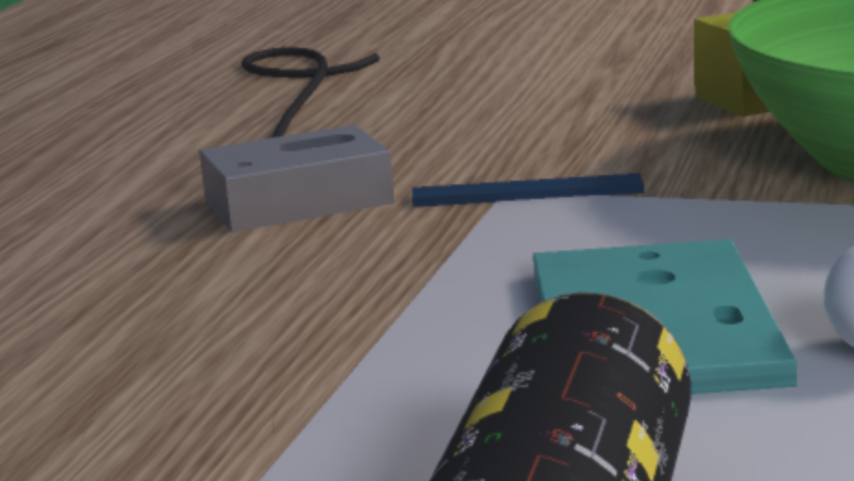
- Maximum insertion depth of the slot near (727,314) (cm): 0.5 cm
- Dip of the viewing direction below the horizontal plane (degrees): 20°
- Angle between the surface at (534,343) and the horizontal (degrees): 19°
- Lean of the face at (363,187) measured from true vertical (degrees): 0°
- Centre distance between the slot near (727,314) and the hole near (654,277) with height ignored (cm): 4.1 cm
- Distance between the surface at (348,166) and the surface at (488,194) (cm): 5.6 cm
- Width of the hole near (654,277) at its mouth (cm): 1.4 cm
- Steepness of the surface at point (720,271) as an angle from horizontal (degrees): 0°
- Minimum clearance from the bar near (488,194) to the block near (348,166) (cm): 0.7 cm
